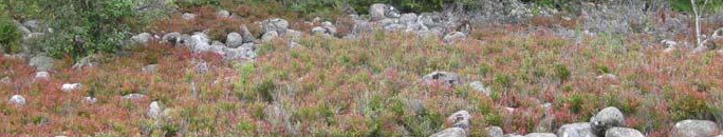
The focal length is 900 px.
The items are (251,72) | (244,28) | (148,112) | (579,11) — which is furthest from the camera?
(579,11)

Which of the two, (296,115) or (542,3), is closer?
(296,115)

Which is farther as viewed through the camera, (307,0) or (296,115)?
(307,0)

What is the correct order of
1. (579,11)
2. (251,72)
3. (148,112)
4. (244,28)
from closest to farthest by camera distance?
(148,112) < (251,72) < (244,28) < (579,11)

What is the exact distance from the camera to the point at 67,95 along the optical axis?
8320 mm

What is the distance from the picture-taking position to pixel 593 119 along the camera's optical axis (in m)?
7.89

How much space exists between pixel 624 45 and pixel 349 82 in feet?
13.2

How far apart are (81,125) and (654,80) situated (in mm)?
5547

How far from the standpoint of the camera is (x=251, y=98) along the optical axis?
873 centimetres

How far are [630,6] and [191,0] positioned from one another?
7.12 meters

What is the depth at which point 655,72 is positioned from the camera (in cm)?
952

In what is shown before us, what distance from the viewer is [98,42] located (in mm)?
10357

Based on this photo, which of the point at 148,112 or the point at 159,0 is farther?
the point at 159,0

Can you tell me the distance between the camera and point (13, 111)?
7.64 metres

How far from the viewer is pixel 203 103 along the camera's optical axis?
8.19 metres

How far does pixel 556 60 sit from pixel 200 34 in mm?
4583

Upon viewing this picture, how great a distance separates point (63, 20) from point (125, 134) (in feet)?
12.0

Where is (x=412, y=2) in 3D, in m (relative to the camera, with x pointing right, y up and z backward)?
(0.82, 1.06, -14.42)

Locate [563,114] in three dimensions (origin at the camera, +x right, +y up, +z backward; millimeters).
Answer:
(1822, -415, -8204)

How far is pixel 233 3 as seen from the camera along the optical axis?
13.5 m

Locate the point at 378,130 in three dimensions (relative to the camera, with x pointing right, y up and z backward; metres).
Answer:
(0.15, -0.52, -7.61)

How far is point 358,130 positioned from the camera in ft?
24.4

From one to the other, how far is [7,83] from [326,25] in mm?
5214
